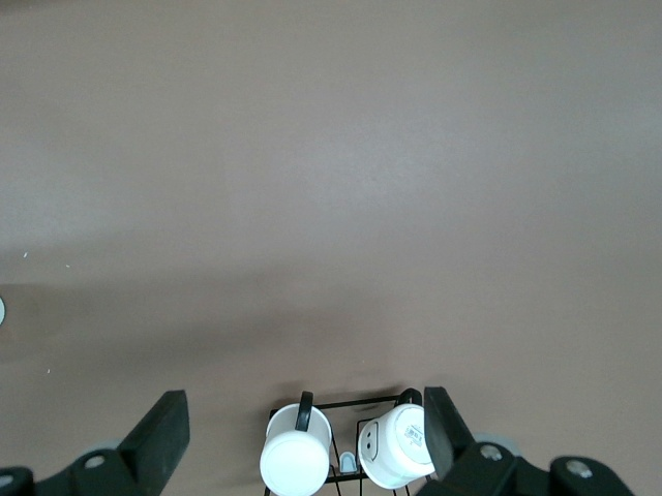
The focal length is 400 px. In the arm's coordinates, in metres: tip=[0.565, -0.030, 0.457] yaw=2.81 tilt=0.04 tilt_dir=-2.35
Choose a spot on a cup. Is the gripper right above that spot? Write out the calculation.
Cup: pixel (295, 454)
Spot straight below the gripper: (319, 264)
Gap right in the picture: about -0.030 m
Gap up in the picture: about -0.215 m
Picture right, in the arm's axes = (cos(yaw), sin(yaw)) = (cos(2.81), sin(2.81)) = (-0.946, 0.326)
Picture up, in the arm's axes = (-sin(yaw), cos(yaw)) = (-0.326, -0.946)
Move = gap right * picture right + gap up * picture up = -0.030 * (-0.946, 0.326) + (-0.215) * (-0.326, -0.946) = (0.098, 0.194) m
New position = tip + move = (0.565, -0.030) + (0.098, 0.194) = (0.663, 0.164) m
Length of the move = sqrt(0.098^2 + 0.194^2) = 0.217 m
Lined up (within 0.02 m)? 0.217 >= 0.02, so no
